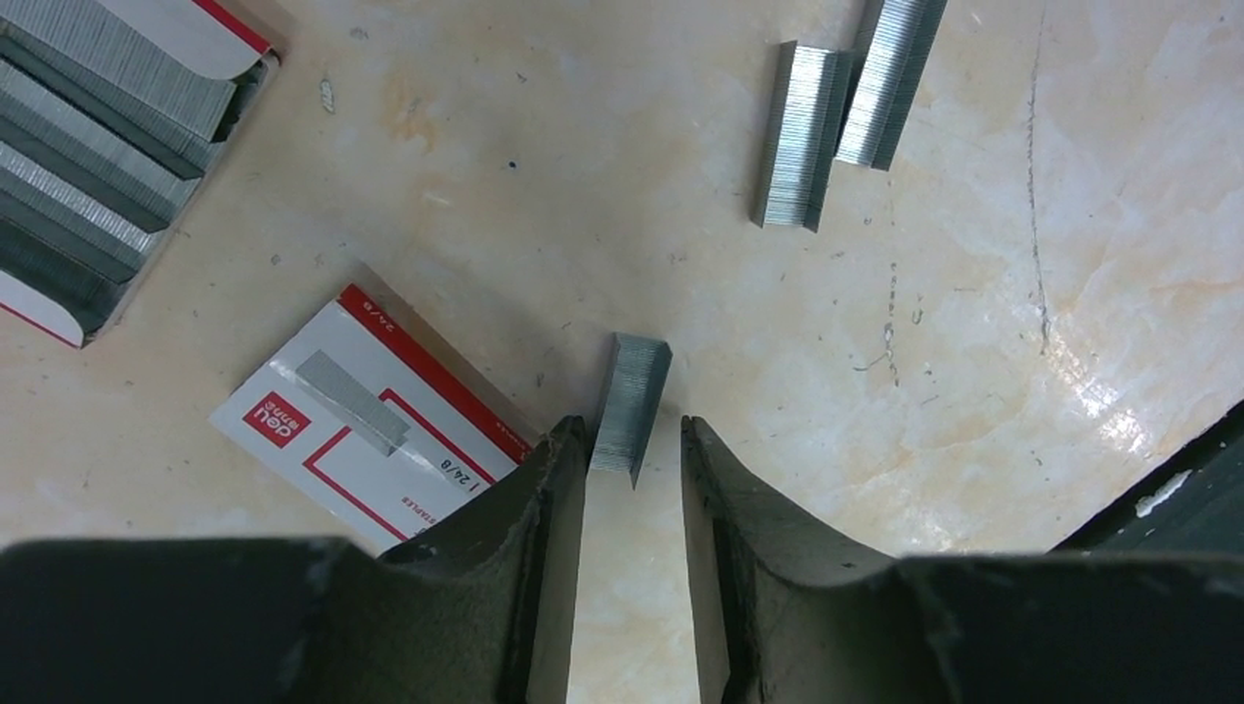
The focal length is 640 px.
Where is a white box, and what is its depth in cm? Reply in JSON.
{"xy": [390, 443], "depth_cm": 13.6}
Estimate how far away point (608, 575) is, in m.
0.171
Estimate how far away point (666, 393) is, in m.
0.152
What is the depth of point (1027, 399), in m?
0.166
